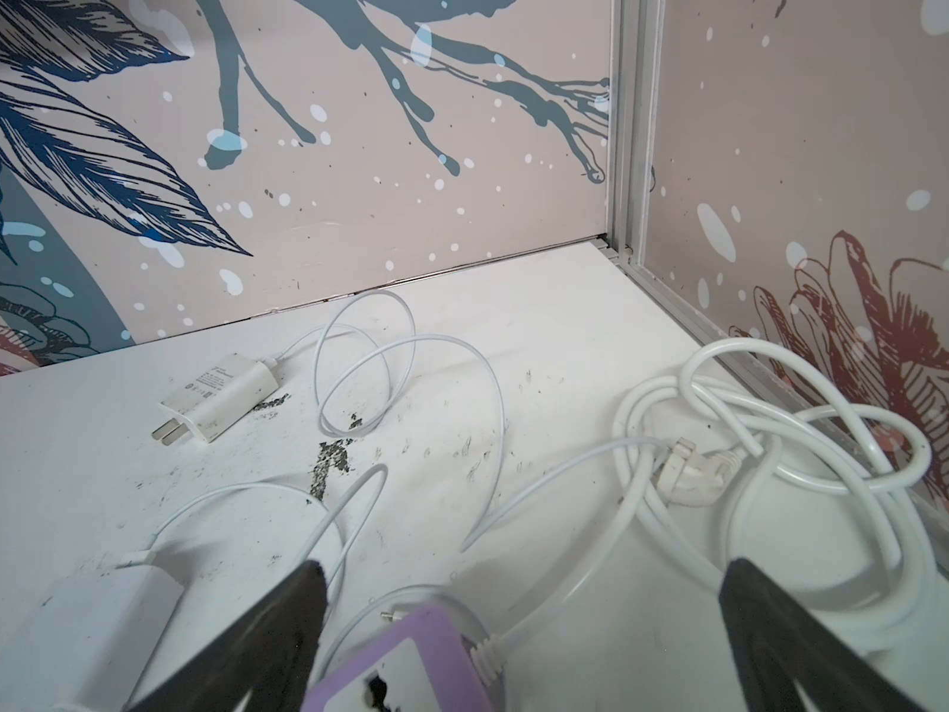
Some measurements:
- how wide would u say the plug @ (x=202, y=409) is
- 4.3cm
- For this image, determine the depth of the plug @ (x=202, y=409).
- 27.6cm
- For this image, determine the depth of the purple power strip @ (x=416, y=658).
- 14.7cm
